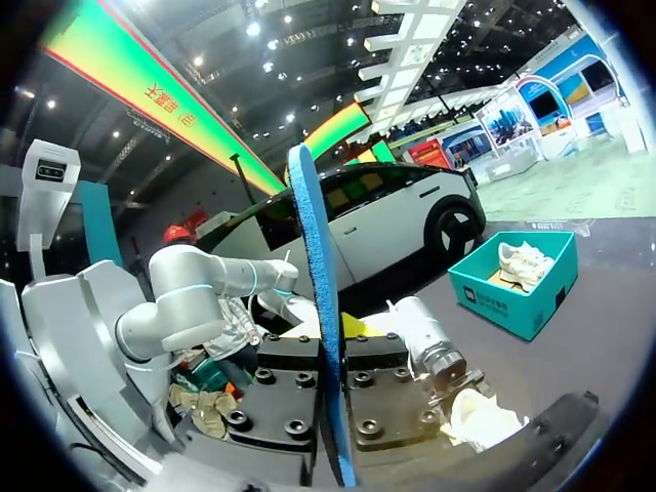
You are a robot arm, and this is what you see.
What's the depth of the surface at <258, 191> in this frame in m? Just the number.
6.58

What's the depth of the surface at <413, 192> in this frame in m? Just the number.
2.61

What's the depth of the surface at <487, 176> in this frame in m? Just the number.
5.42

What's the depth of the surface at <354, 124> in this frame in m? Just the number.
6.31

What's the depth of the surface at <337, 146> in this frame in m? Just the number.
6.56

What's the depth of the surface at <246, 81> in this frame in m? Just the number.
4.32

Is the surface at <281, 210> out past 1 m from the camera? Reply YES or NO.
YES

